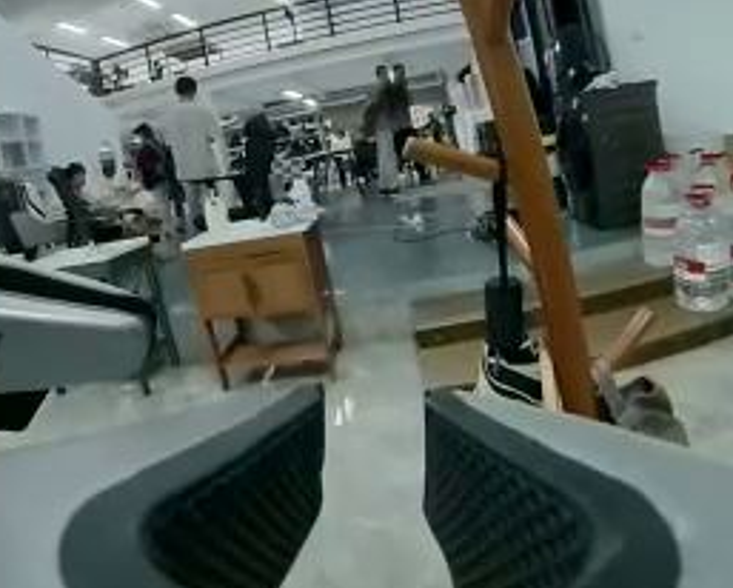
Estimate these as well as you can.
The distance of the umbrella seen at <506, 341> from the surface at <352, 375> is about 1.72 m.
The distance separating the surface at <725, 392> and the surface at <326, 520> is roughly 1.39 m.
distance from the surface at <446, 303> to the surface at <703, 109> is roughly 1.86 m
